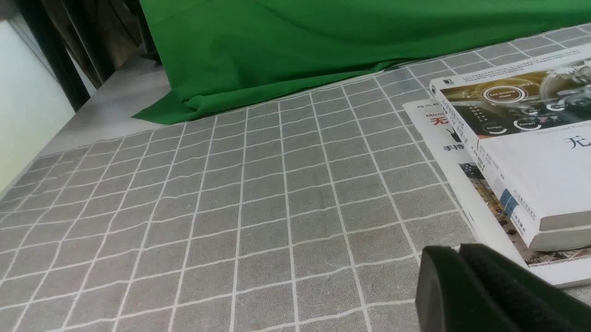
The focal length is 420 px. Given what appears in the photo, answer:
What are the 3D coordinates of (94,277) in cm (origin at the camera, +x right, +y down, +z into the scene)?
(-17.7, 9.3, 36.5)

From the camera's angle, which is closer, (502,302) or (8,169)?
(502,302)

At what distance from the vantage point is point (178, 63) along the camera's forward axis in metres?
0.592

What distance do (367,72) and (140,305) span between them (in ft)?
1.435

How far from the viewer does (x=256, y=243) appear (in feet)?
1.158

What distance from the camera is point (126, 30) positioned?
1.012 metres

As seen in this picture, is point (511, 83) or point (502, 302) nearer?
point (502, 302)

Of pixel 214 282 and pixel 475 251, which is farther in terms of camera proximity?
pixel 214 282

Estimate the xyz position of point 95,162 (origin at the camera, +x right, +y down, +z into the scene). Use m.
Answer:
(-0.269, -0.012, 0.558)

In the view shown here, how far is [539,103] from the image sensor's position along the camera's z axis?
35.9 cm

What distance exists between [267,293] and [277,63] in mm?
392

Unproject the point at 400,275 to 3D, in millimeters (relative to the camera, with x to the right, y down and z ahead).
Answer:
(71, 72, 289)

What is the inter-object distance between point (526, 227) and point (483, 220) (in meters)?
0.042

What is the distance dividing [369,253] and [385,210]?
0.049m

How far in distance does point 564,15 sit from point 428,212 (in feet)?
1.478

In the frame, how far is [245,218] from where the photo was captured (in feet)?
1.260

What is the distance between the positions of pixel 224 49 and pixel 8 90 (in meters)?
0.413

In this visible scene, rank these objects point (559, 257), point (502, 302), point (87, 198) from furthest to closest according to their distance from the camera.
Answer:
point (87, 198), point (559, 257), point (502, 302)

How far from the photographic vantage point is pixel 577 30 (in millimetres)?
570

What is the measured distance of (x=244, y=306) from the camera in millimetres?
300

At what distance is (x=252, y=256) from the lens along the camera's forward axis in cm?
34.1

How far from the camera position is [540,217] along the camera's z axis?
0.256 metres

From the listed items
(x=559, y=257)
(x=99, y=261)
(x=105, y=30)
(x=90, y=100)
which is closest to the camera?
(x=559, y=257)
